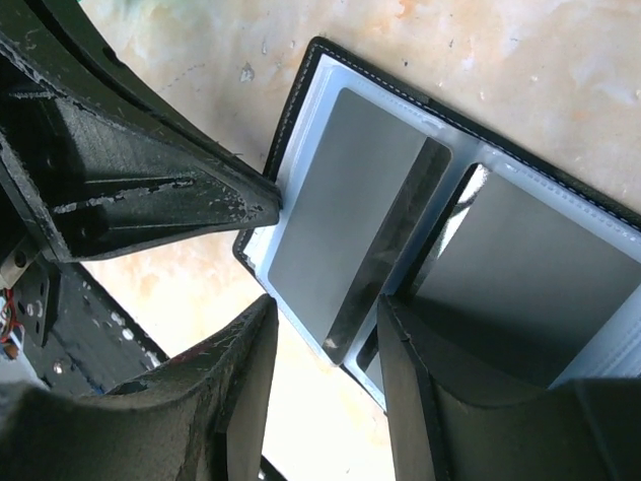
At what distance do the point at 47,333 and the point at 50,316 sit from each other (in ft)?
0.06

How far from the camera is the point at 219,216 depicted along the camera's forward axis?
17.4 centimetres

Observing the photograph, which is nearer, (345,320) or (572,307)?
(572,307)

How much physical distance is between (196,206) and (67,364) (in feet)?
0.79

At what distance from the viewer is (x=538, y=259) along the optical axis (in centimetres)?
12.1

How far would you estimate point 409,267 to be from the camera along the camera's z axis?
149 millimetres

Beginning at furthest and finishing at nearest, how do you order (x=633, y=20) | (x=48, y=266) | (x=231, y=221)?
(x=48, y=266)
(x=231, y=221)
(x=633, y=20)

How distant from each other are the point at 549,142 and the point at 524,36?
1.26 inches

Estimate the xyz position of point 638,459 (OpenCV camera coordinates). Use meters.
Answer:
(0.022, 0.015, 0.029)

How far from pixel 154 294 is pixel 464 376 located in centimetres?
22.4

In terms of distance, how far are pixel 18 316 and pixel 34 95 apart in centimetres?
31.9

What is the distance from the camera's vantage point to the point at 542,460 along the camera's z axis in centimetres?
4.0

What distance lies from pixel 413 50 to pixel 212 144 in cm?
8.0

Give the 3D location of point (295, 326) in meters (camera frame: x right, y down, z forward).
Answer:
(-0.010, 0.035, 0.182)

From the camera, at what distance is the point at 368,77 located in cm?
15.5

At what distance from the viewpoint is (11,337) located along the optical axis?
0.41 meters

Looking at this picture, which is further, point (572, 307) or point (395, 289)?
point (395, 289)

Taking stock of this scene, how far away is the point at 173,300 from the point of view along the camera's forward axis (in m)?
0.25

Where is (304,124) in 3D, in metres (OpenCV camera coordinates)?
(-0.006, -0.046, 0.173)

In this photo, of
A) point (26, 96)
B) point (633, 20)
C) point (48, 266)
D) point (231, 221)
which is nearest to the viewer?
point (633, 20)

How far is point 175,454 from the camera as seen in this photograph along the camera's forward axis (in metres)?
0.05

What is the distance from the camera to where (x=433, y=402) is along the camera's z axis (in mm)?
70

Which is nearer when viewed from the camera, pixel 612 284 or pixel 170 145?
pixel 612 284
